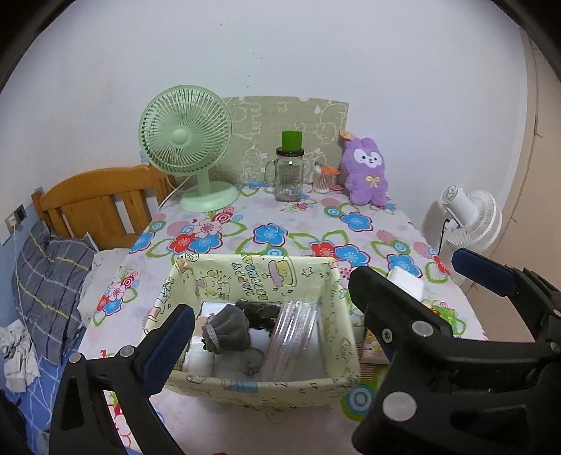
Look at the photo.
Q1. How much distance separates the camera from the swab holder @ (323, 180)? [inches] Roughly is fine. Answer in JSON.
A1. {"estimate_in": 24}

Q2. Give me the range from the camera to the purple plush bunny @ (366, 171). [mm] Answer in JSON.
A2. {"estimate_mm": 552}

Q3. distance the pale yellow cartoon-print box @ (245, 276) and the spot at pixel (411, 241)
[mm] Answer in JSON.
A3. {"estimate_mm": 405}

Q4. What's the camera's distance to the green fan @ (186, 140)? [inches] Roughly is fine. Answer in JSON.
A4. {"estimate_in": 15}

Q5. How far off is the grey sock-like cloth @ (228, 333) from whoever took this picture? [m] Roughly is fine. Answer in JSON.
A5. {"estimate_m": 0.22}

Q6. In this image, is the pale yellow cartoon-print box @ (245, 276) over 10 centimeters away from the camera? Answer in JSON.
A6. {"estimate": true}

